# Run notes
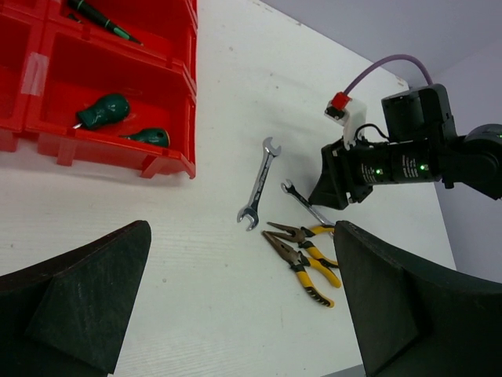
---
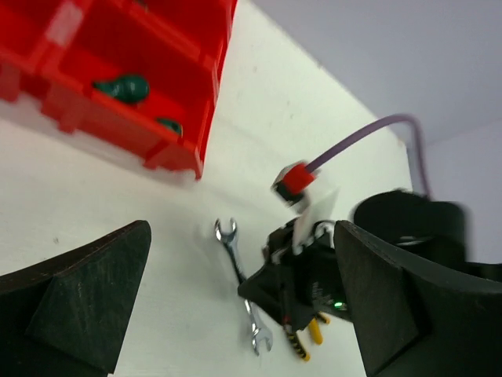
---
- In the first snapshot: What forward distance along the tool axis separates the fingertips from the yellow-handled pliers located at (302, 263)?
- Around 13.1 centimetres to go.
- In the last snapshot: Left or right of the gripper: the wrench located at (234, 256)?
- The wrench located at (234, 256)? left.
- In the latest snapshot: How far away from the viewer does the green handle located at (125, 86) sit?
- 32.4 centimetres.
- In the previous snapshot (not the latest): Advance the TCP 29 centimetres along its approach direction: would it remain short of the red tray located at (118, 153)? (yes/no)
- No.
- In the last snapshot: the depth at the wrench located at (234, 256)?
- It's 38.5 centimetres away.
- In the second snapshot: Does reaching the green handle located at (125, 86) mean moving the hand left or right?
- Left, I think.
